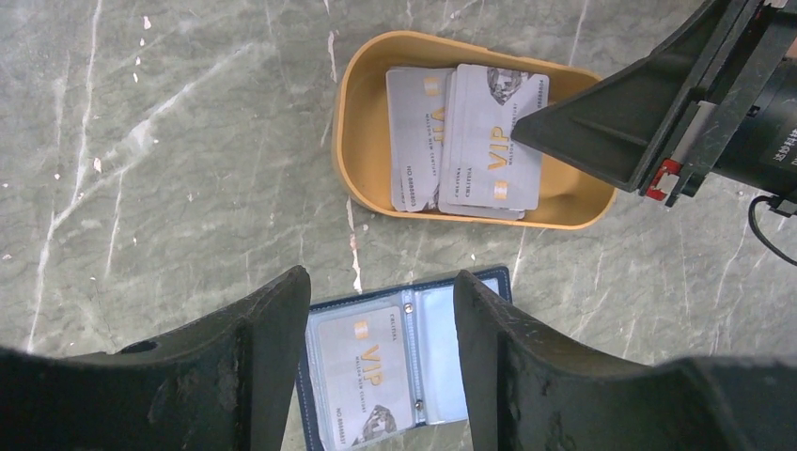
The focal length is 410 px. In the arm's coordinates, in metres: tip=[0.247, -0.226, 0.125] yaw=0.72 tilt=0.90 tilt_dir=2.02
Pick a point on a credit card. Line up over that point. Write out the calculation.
Credit card: pixel (361, 338)
Going straight down, the gripper lands at: (329, 248)
Gap right in the picture ≈ 0.019 m
Gap up in the picture ≈ -0.057 m
Picture right, in the arm's axes = (cos(yaw), sin(yaw)) = (cos(0.72), sin(0.72)) = (0.752, 0.659)
Picture up, in the arm's axes = (-sin(yaw), cos(yaw)) = (-0.659, 0.752)
Move = gap right × picture right + gap up × picture up = 0.019 × (0.752, 0.659) + (-0.057) × (-0.659, 0.752) = (0.052, -0.030) m
New position = tip + move = (0.247, -0.226) + (0.052, -0.030) = (0.299, -0.256) m
Distance to move = √(0.052² + (-0.030)²) = 0.060 m
Lined up already (within 0.02 m)? 0.060 ≥ 0.02, so no
